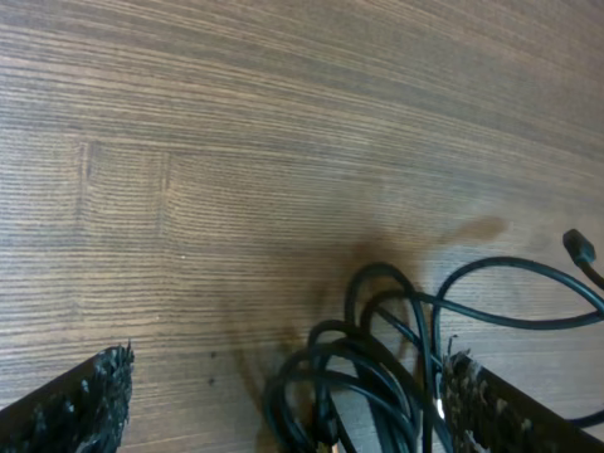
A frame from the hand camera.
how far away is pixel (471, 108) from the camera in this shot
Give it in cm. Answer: Approximately 29.5 centimeters.
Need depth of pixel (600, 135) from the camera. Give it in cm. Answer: Approximately 36.9 centimeters.
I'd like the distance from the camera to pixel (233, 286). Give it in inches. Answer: Approximately 8.7 inches.
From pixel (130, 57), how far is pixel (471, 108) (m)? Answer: Approximately 0.228 meters.
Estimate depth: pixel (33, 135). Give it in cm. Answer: Approximately 17.5 centimeters.
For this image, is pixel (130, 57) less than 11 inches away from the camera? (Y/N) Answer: Y.
